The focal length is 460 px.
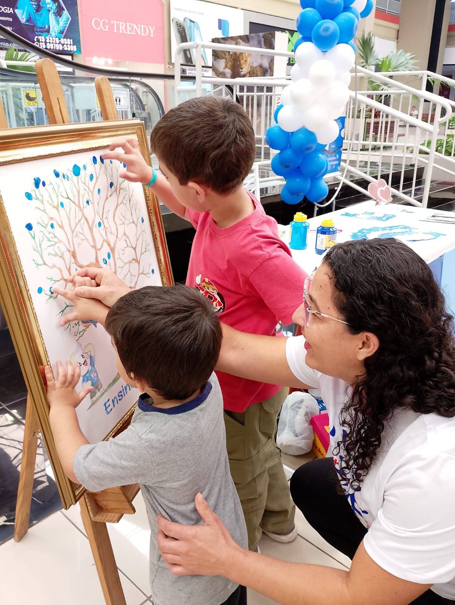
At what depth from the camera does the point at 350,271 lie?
2.63 ft

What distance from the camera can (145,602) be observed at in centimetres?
138

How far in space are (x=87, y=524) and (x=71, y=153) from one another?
853mm

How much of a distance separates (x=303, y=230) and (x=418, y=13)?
13.8 m

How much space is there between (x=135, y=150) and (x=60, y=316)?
0.52m

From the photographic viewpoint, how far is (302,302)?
3.41 feet

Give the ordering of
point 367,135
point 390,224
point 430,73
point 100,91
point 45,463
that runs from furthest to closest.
1. point 367,135
2. point 430,73
3. point 390,224
4. point 45,463
5. point 100,91

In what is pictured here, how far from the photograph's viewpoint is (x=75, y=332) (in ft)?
3.38

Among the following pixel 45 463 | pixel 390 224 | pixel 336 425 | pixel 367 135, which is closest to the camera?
pixel 336 425

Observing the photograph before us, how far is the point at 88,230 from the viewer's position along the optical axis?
110 cm

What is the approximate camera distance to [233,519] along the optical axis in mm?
1020

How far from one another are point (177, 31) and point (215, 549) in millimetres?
8934

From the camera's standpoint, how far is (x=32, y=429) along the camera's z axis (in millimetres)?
1332

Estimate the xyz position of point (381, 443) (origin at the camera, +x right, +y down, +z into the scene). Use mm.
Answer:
(292, 268, 872)

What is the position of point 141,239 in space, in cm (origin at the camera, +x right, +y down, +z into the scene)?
(-24, -18, 130)

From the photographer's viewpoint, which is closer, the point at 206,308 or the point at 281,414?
the point at 206,308

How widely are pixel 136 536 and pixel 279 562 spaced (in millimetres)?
868

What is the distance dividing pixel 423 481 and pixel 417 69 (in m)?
13.8

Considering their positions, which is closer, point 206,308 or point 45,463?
point 206,308

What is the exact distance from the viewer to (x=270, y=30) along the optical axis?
9.91 metres

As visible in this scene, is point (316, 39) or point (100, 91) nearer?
point (100, 91)

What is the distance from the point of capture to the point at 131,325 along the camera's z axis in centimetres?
82

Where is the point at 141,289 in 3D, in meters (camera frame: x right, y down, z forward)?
(-0.17, -0.03, 0.89)
